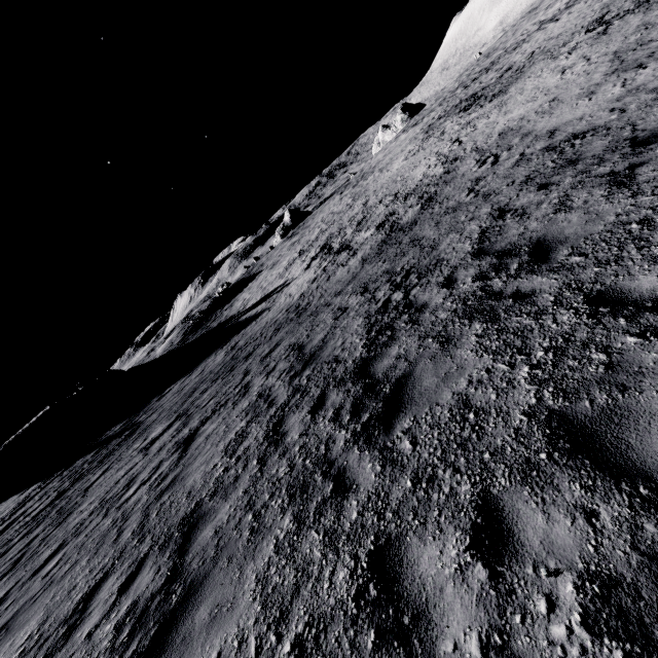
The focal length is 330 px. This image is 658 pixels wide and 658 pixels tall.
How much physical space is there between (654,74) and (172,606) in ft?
56.6

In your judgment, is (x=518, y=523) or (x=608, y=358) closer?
(x=518, y=523)

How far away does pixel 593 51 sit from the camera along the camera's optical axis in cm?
1634

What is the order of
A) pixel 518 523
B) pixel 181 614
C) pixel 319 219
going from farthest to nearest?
pixel 319 219 > pixel 181 614 > pixel 518 523

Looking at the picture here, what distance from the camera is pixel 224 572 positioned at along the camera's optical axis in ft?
14.0

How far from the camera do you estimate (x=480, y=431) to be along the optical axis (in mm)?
3701

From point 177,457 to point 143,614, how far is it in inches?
186

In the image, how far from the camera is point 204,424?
9.97 metres

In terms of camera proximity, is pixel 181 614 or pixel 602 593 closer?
pixel 602 593

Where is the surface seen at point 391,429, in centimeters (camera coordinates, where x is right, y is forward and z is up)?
(88, 464, -141)

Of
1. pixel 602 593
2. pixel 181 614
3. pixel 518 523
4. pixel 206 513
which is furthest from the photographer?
pixel 206 513

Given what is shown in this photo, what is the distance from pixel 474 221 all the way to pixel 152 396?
21031mm

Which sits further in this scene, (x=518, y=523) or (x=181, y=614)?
(x=181, y=614)

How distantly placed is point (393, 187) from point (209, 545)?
28339mm

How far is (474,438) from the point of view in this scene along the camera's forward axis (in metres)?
3.67

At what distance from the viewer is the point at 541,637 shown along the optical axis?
6.89 feet

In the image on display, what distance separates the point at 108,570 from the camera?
20.0ft

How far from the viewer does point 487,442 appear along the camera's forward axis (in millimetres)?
3523

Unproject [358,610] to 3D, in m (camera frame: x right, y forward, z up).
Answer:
(0.26, 2.90, -2.48)

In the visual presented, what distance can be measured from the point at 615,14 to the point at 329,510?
30.2 meters

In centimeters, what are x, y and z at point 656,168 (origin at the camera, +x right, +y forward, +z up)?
(600, 603, 295)

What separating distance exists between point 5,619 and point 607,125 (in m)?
19.0

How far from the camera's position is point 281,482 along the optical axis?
203 inches
